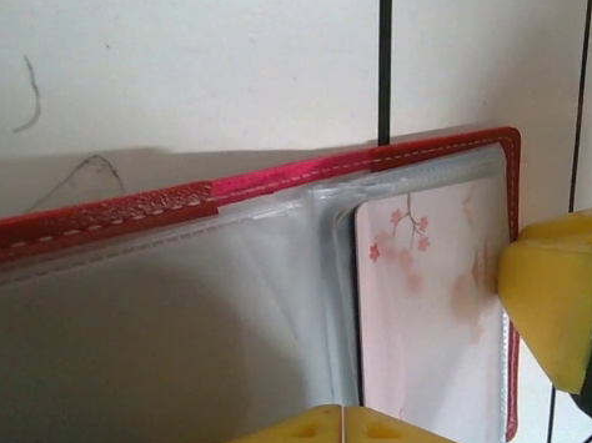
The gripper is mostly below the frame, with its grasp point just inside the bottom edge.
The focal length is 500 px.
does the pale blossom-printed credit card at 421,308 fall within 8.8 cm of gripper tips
Yep.
